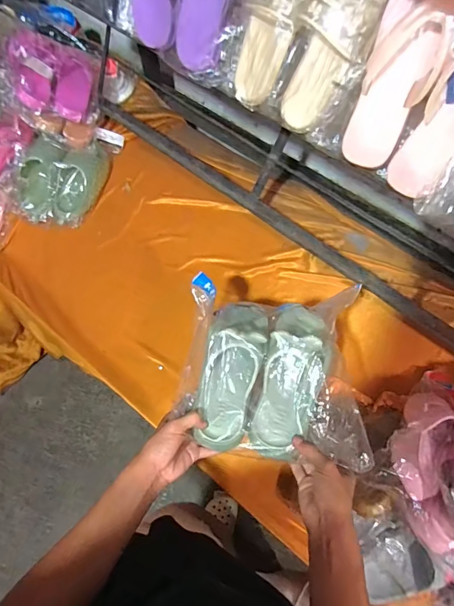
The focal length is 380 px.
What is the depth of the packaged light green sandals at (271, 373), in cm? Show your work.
Endpoints: (170, 414), (360, 414)
Physical size ≈ 29.6 cm
Apparent size = 360 − 170 = 190 px
Distance from the camera = focal length × physical size ÷ apparent size = 380 × 29.6 ÷ 190 = 59.2 cm
